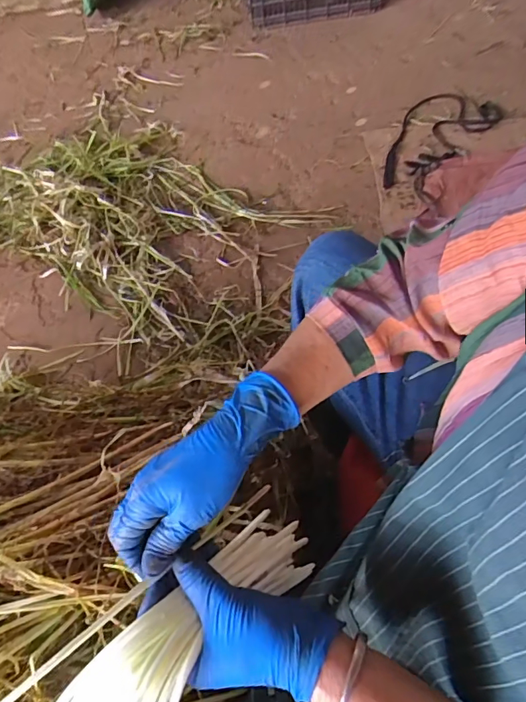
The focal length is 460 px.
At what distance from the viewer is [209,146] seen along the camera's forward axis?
1.309 meters

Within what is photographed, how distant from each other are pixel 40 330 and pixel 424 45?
4.575 ft

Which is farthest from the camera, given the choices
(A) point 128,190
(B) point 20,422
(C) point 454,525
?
(A) point 128,190

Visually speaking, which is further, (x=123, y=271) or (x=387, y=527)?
(x=123, y=271)

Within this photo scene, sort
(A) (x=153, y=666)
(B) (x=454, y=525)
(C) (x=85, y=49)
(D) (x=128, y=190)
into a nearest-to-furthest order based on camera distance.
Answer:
(A) (x=153, y=666)
(B) (x=454, y=525)
(D) (x=128, y=190)
(C) (x=85, y=49)

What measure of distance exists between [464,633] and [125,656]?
0.764 feet

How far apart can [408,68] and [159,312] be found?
108.9 centimetres

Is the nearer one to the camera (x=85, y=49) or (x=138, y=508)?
(x=138, y=508)

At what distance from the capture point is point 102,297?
1.053 m

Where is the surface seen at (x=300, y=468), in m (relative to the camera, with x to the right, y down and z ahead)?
(0.058, 0.180, 0.701)

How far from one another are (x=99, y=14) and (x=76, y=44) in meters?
0.174

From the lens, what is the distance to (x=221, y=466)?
0.314 metres

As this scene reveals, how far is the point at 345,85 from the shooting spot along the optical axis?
1388mm

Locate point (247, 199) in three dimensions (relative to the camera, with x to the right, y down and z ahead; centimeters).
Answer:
(-4.1, -38.8, 117.3)

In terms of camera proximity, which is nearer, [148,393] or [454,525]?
[454,525]

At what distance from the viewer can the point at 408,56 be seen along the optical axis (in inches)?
54.99

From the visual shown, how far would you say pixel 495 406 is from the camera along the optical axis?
0.282 metres

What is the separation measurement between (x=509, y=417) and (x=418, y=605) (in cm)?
18.0

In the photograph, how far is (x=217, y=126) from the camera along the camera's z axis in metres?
1.361

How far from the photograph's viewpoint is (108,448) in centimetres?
50.1

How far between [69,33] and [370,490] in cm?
188.7

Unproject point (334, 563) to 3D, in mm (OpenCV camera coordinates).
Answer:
(69, 205, 441)

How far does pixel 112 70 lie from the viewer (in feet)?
5.083
